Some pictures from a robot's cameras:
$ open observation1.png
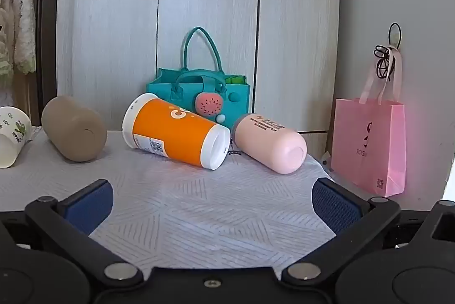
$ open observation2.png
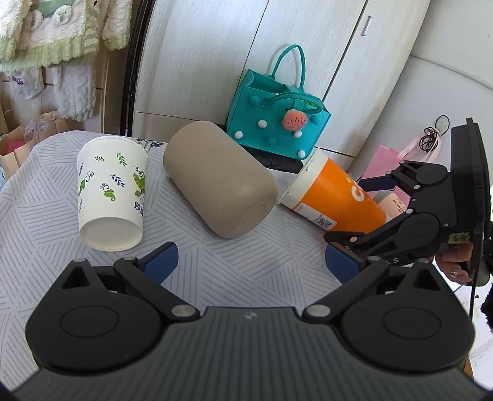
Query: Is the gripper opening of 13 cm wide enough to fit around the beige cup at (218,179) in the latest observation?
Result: Yes
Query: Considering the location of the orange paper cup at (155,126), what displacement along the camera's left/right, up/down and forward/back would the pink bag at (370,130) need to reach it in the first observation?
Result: Left by 55.2 cm, then up by 3.6 cm, then back by 43.0 cm
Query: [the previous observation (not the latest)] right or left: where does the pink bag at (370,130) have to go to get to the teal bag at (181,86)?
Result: Left
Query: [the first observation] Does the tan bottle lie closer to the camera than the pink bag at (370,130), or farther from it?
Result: Closer
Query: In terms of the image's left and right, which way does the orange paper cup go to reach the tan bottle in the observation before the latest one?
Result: Left
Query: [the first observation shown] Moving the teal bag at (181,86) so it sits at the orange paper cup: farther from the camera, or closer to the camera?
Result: Closer
